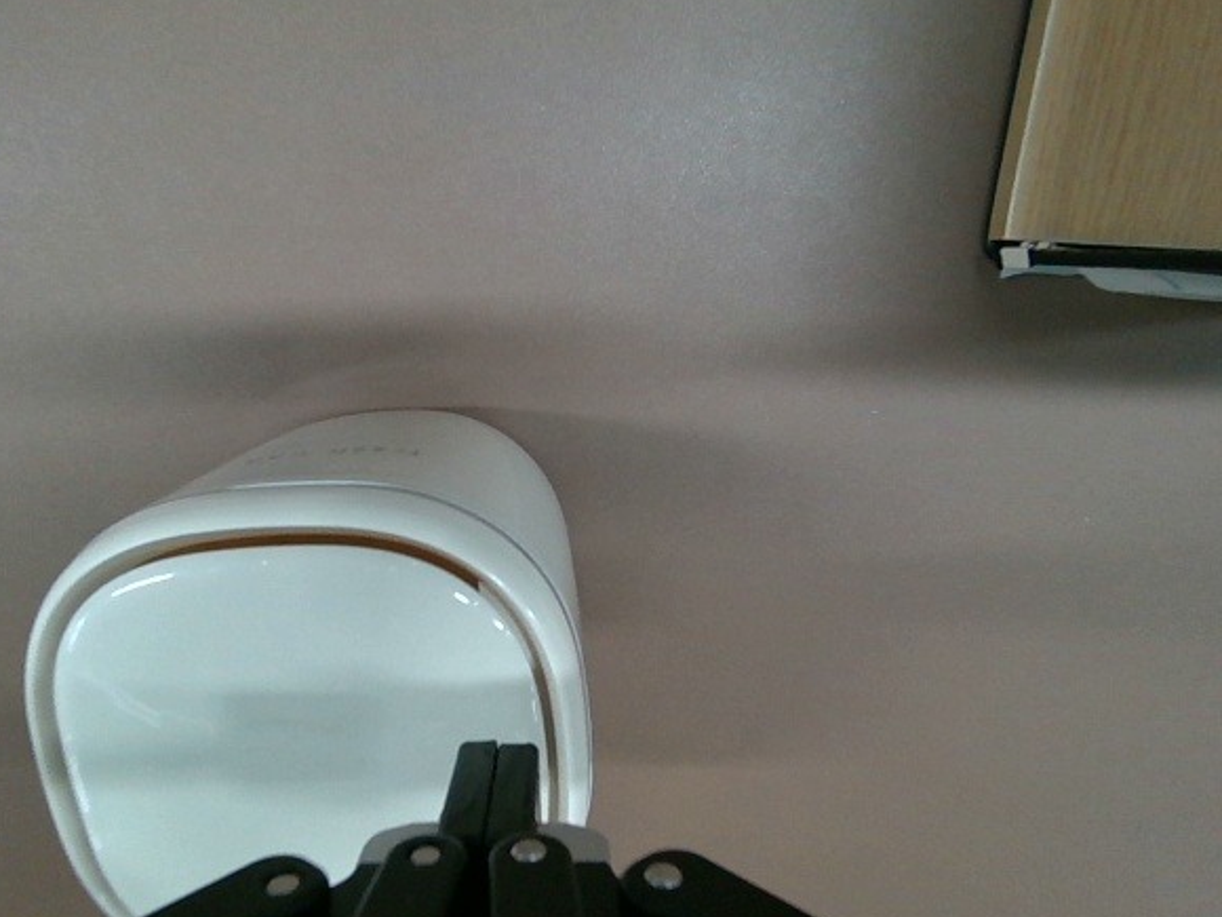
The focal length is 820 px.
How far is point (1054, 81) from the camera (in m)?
0.250
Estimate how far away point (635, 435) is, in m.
0.305
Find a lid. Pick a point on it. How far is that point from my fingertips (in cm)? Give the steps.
Where the fingertips would meet: pixel (506, 772), depth ≈ 15.5 cm
Lid: pixel (264, 700), depth ≈ 18.5 cm
Ahead = object depth − fingertip depth = 18.5 − 15.5 = 3.0 cm
Right of the fingertips ≈ -5.7 cm
Down from the fingertips ≈ -0.6 cm
Straight-line distance = √(ahead² + right² + down²) = √(3.0² + (-5.7)² + (-0.6)²) = 6.5 cm
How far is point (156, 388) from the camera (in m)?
0.304
